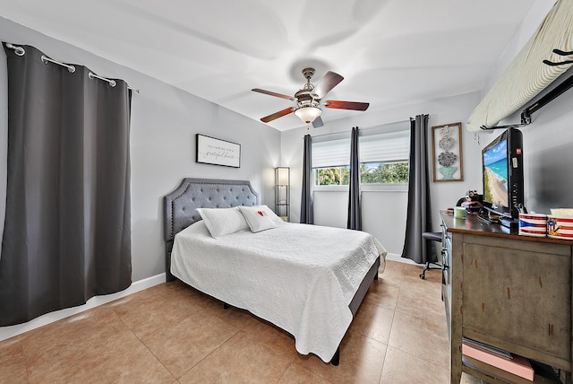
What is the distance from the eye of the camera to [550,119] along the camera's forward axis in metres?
1.36

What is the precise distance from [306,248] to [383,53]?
2065 millimetres

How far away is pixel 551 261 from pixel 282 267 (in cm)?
145

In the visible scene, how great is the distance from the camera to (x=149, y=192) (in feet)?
8.36

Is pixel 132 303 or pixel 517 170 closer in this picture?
pixel 517 170

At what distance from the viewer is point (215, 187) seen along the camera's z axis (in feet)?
10.6

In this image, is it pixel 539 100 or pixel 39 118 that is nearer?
pixel 539 100

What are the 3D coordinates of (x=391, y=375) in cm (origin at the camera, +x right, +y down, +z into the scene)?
(68, 119, 134)

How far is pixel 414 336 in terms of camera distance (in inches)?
66.6

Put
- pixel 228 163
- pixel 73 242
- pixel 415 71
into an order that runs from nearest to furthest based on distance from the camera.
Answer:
pixel 73 242
pixel 415 71
pixel 228 163

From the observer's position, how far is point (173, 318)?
76.4 inches

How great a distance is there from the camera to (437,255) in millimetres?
3088

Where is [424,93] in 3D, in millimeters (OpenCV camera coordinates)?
(1963, -1391, 2934)

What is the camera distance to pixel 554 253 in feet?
3.10

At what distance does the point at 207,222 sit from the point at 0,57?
2.14 meters

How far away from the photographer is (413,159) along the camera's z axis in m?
3.20

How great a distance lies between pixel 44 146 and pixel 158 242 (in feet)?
4.65

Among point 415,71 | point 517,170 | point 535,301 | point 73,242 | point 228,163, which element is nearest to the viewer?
point 535,301

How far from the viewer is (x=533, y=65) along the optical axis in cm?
118

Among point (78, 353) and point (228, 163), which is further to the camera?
point (228, 163)

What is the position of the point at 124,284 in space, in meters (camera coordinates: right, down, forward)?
(-1.75, 1.00, 2.24)

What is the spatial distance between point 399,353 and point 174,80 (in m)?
3.60

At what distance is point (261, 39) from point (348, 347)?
267 cm
